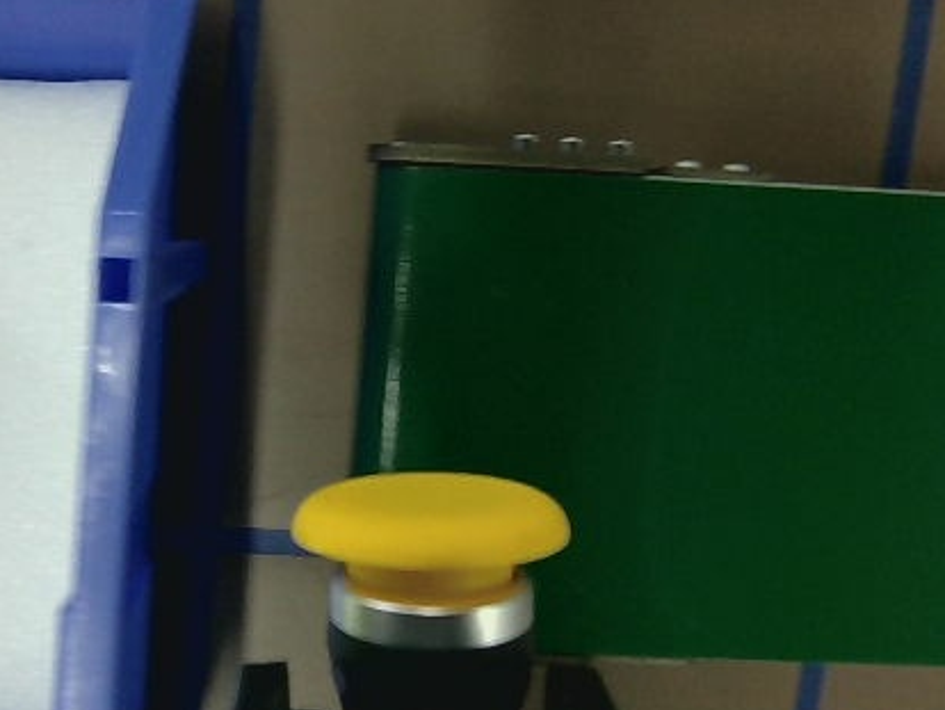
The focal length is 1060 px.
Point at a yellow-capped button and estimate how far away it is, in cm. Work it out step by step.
Pixel: (418, 537)
Edge pixels: (295, 538), (567, 538)
Span in the image = 567 - 295 = 272 px
Actual span ~ 4.2 cm
Distance = focal length * actual span / span in the image = 1060 * 4.2 / 272 = 16.4 cm
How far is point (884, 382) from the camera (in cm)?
32.7
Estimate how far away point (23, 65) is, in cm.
34.1
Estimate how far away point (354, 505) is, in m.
0.164
